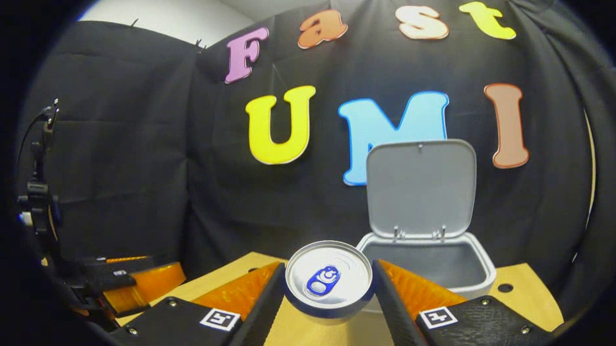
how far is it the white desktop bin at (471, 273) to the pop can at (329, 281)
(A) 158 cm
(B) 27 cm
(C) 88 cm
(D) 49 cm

(B)

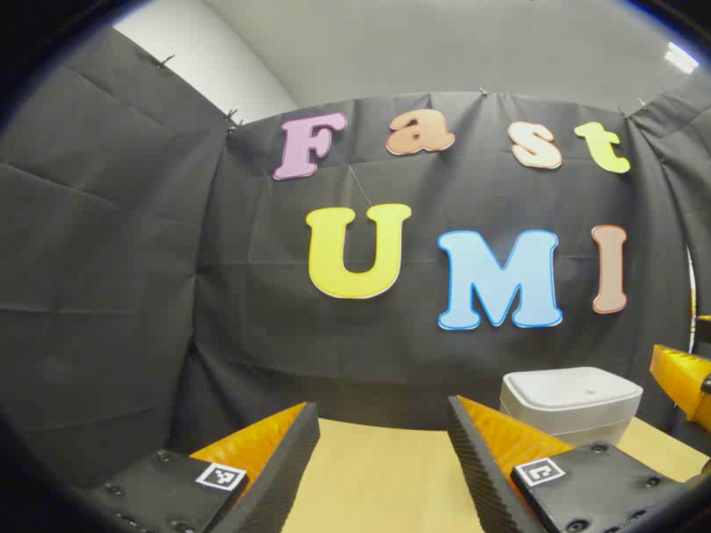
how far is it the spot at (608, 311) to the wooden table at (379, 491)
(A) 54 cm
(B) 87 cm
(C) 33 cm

(B)

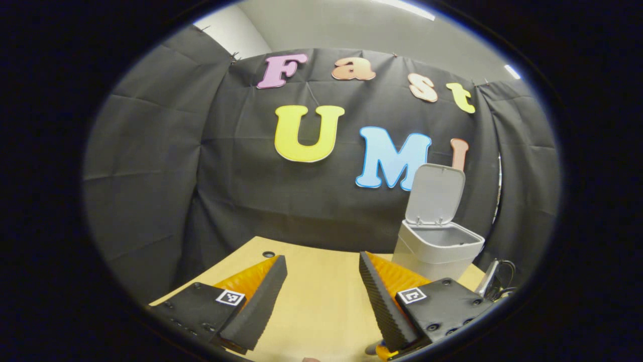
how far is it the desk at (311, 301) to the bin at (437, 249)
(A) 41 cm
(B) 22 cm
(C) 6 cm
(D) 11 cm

(A)

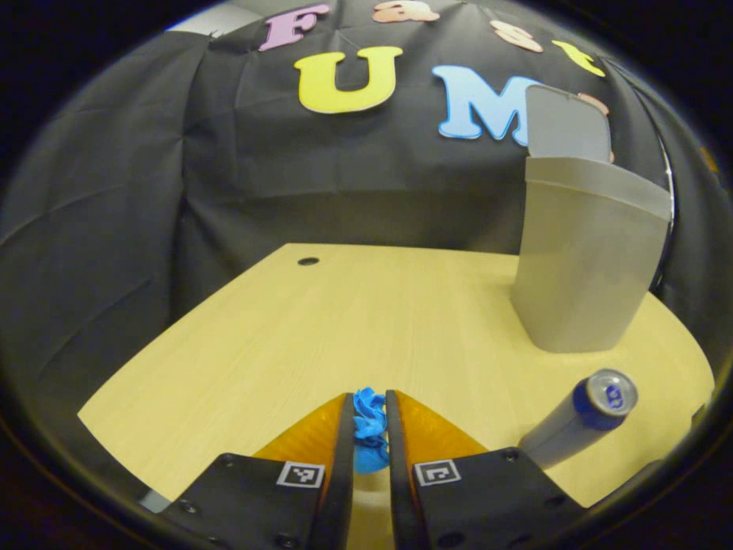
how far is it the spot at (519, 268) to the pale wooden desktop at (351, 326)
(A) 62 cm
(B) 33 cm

(B)

